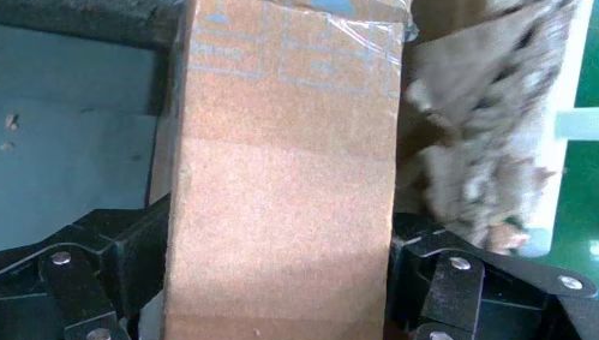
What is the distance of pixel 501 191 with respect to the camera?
138 mm

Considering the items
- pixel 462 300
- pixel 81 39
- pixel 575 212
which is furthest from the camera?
pixel 575 212

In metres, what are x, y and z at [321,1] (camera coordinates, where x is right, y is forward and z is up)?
(0.005, 0.123, 0.039)

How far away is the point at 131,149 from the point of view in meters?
0.333

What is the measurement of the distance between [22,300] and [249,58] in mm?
70

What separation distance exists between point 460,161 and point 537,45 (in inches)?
1.32

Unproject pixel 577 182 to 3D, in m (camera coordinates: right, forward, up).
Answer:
(0.576, 1.181, -0.025)

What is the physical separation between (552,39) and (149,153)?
261 mm

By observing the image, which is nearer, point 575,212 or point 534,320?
point 534,320

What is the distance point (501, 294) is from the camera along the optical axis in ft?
0.372

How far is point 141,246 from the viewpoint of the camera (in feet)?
0.394

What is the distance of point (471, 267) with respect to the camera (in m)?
0.114

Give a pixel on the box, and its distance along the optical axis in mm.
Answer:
[280, 189], 121 mm

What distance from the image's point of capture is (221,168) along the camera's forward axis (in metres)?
0.117

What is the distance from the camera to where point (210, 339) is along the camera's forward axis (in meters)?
0.117

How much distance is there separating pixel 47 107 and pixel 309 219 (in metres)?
0.255

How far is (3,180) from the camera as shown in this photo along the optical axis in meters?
0.312

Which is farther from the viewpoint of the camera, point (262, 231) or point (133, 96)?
point (133, 96)
